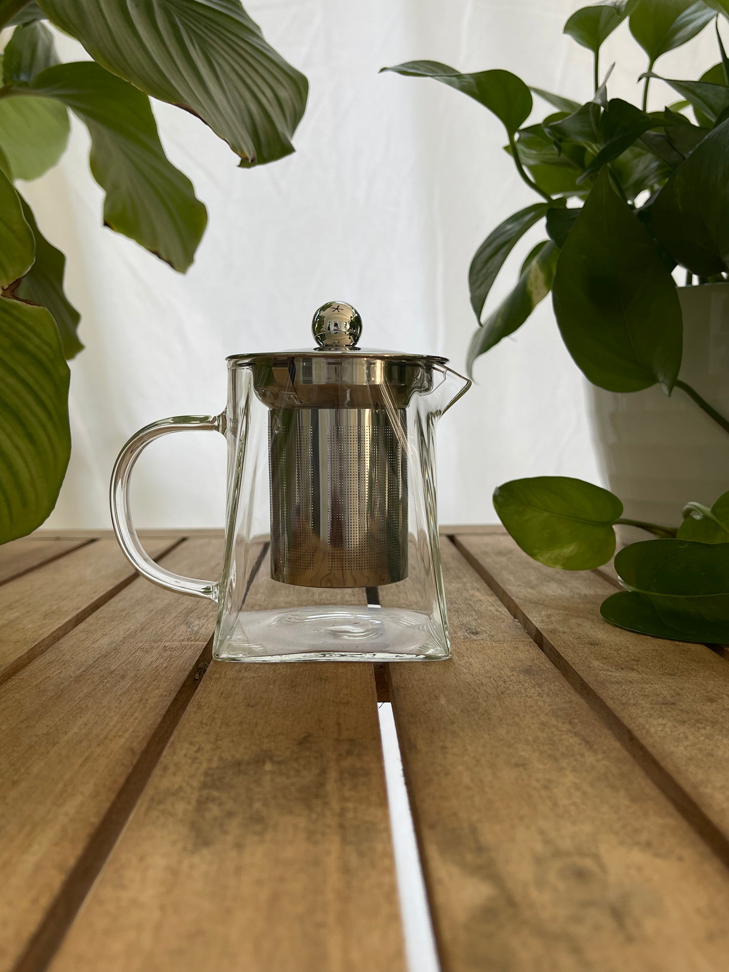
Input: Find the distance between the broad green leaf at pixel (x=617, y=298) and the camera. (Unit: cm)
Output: 50.8
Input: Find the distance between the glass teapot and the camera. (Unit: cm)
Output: 46.4
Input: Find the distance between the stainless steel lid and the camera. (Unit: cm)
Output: 45.3
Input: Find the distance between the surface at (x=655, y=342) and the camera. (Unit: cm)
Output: 51.1
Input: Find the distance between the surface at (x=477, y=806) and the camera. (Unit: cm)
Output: 35.1
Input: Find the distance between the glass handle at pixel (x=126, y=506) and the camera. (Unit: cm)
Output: 49.3
